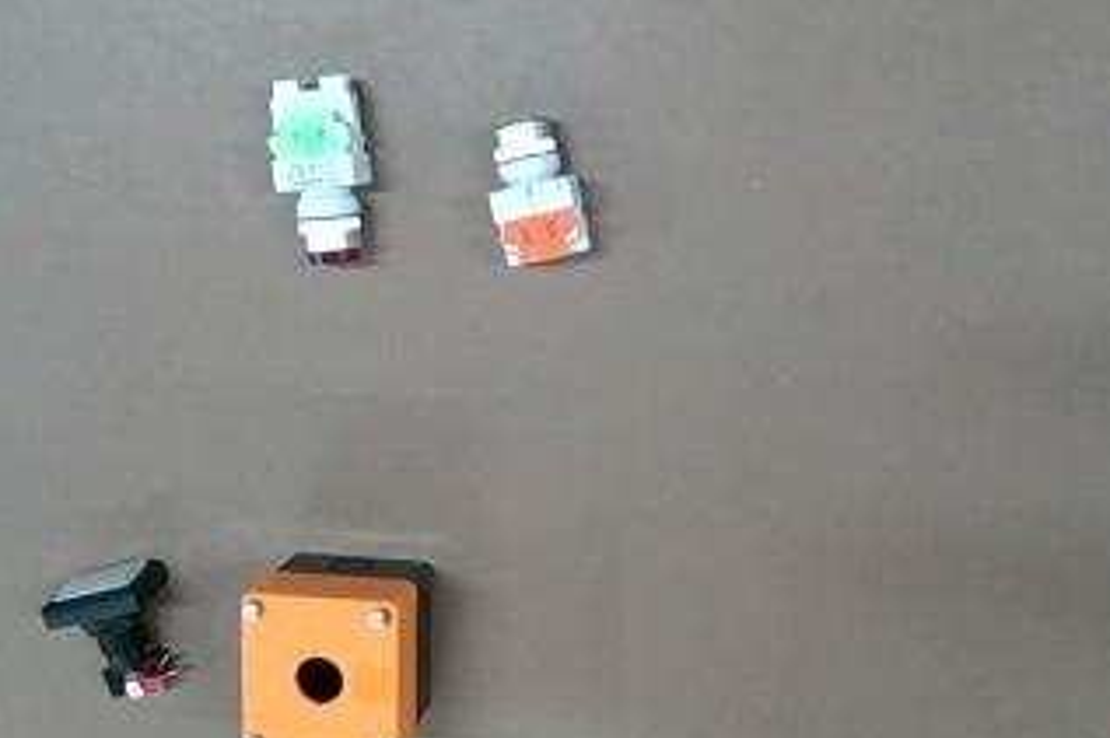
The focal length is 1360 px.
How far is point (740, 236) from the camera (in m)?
0.619
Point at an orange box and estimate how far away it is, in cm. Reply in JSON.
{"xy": [334, 631], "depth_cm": 59.9}
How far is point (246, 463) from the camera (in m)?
0.654
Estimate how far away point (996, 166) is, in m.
0.606
